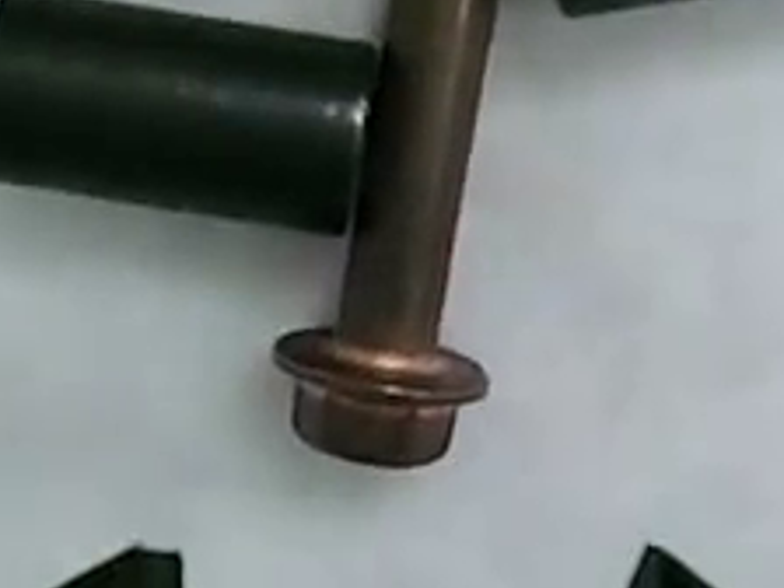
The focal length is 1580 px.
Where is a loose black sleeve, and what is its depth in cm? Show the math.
Location: (176, 106)
Opposite edges: (156, 209), (187, 15)
Apparent span = √((187 − 156)² + (209 − 15)²) = 196 px
True span ≈ 1.8 cm
Depth = focal length × true span ÷ apparent span = 1580 × 1.8 ÷ 196 = 14.5 cm
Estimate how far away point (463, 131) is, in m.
0.146
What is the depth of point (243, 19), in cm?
15.3
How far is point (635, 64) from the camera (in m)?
0.153
